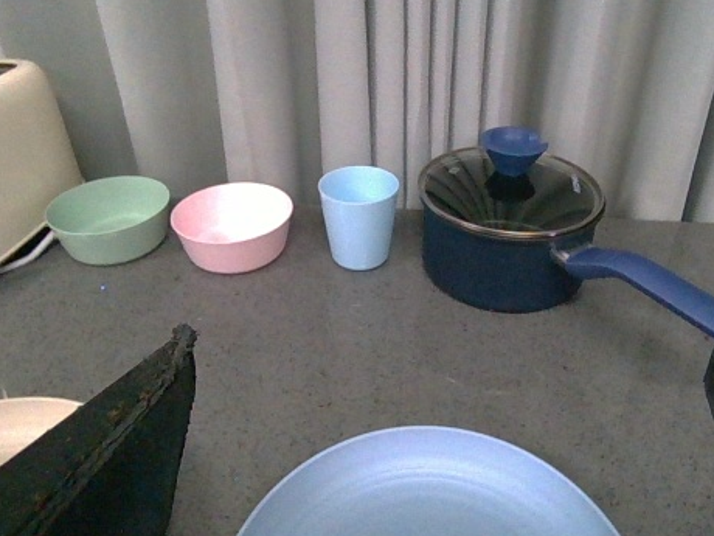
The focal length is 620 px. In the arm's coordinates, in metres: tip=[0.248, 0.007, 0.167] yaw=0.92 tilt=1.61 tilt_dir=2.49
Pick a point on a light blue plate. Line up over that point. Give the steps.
Light blue plate: pixel (433, 515)
Spot straight below the gripper: below the image
Gap right in the image ≈ 0.008 m
Gap up in the image ≈ 0.166 m
Image right, in the arm's axes = (cos(yaw), sin(yaw)) = (cos(0.92), sin(0.92)) = (0.606, 0.796)
Image up, in the arm's axes = (-sin(yaw), cos(yaw)) = (-0.796, 0.606)
Move = gap right × image right + gap up × image up = 0.008 × (0.606, 0.796) + 0.166 × (-0.796, 0.606) = (-0.127, 0.107) m
New position = tip + move = (0.248, 0.007) + (-0.127, 0.107) = (0.121, 0.114) m
Length of the move = √((-0.127)² + 0.107²) = 0.166 m
Lined up already (within 0.02 m)? 0.166 ≥ 0.02, so no
